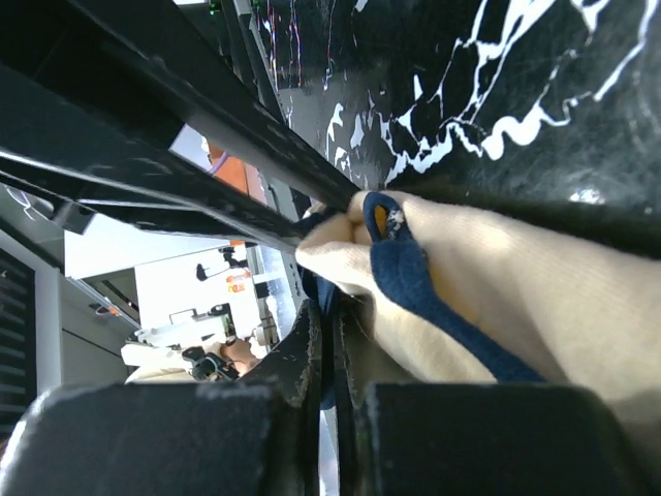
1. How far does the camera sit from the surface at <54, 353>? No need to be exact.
3396 millimetres
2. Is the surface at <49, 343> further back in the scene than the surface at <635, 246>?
yes
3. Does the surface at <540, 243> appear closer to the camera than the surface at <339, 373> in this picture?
yes
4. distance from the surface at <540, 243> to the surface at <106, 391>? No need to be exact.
53 millimetres
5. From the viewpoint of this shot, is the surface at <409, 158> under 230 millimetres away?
yes
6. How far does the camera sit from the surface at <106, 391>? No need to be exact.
34 millimetres
